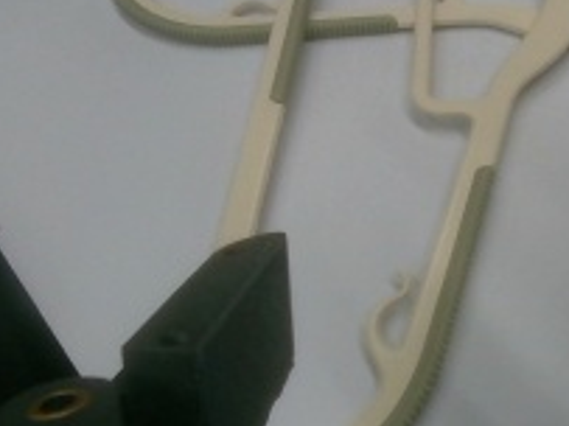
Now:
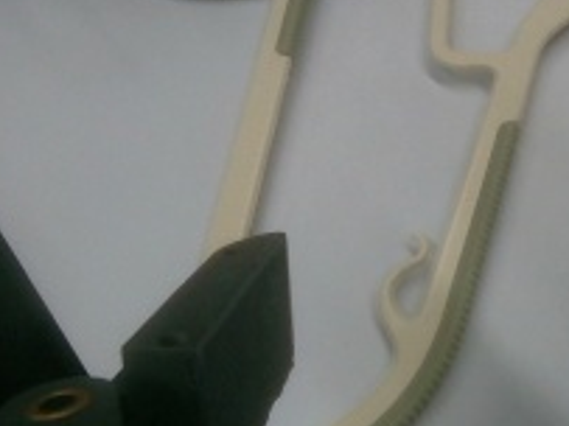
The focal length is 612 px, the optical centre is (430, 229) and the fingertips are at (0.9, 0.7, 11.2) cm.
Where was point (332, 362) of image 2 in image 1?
[322, 390]
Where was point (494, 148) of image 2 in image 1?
[471, 191]
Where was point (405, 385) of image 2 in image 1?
[391, 408]
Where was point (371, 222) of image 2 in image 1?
[358, 260]
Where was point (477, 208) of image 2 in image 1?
[456, 246]
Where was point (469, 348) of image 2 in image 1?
[450, 376]
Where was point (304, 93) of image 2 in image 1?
[295, 139]
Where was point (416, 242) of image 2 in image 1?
[400, 278]
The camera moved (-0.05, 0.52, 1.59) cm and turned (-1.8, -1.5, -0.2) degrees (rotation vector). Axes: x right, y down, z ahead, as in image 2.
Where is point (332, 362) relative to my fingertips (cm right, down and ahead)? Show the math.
Same point in image 1: (322, 390)
Lens distortion: small
Without the rotation = (322, 390) rotated by (1.8, 1.5, 0.2) degrees = (339, 369)
Parallax in x = 339 - 332 = 7 px, too small to triangulate
Estimated depth ~ 15.6 cm
Right of the camera = (x - centre x) * depth / focal length = (332 - 430) * 15.6 / 612 = -2.5 cm
Down from the camera = (y - centre y) * depth / focal length = (362 - 229) * 15.6 / 612 = 3.4 cm
Offset = (right, down, depth) - fingertips = (-2.5, 3.4, 15.6) - (0.9, 0.7, 11.2) = (-3.4, 2.7, 4.4) cm
Would the fingertips close on that exact spot? no
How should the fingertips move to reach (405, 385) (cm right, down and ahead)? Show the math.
Same point in image 1: (391, 408)
Lens distortion: small
Without the rotation = (391, 408) rotated by (1.8, 1.5, 0.2) degrees = (407, 387)
Parallax in x = 407 - 405 = 2 px, too small to triangulate
Estimated depth ~ 14.5 cm
Right of the camera = (x - centre x) * depth / focal length = (405 - 430) * 14.5 / 612 = -0.6 cm
Down from the camera = (y - centre y) * depth / focal length = (385 - 229) * 14.5 / 612 = 3.7 cm
Offset = (right, down, depth) - fingertips = (-0.6, 3.7, 14.5) - (0.9, 0.7, 11.2) = (-1.5, 3.0, 3.3) cm
Would the fingertips close on that exact spot? no
